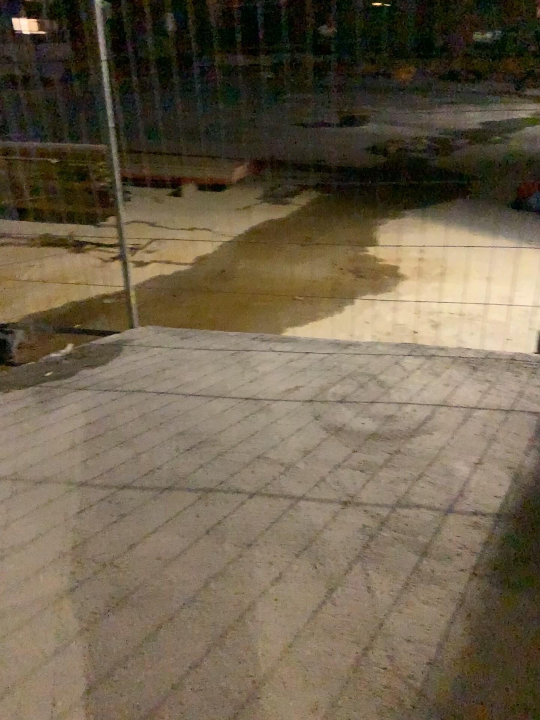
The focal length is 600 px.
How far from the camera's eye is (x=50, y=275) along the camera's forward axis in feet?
11.2

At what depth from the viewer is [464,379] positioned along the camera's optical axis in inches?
104

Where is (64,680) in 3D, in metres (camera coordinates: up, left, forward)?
(-0.83, 0.51, 1.51)

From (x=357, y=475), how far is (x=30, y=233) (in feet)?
7.65

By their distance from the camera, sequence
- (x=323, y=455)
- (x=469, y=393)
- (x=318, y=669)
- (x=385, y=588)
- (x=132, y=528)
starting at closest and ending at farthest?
(x=318, y=669)
(x=385, y=588)
(x=132, y=528)
(x=323, y=455)
(x=469, y=393)

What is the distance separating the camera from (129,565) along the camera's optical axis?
182cm

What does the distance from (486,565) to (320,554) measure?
475mm

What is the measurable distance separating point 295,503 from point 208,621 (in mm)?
518

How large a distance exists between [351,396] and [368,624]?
3.79 feet

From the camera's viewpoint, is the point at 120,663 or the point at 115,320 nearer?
the point at 120,663

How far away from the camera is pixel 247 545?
1.85 metres

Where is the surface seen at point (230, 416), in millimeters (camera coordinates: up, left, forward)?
(-271, 161, 2527)

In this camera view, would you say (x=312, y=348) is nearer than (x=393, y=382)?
No

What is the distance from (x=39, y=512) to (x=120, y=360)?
1.13 metres

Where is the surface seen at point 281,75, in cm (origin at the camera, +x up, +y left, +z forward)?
(124, -6, 269)

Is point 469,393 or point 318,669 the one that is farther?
point 469,393

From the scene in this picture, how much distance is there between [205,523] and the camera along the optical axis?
6.43 feet

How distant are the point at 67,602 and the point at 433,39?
250cm

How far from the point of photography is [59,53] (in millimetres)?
2789

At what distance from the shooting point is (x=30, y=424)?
2.60 meters

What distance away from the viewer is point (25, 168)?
3219 millimetres

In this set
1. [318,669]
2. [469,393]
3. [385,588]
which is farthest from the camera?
[469,393]

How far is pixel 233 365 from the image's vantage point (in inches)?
116
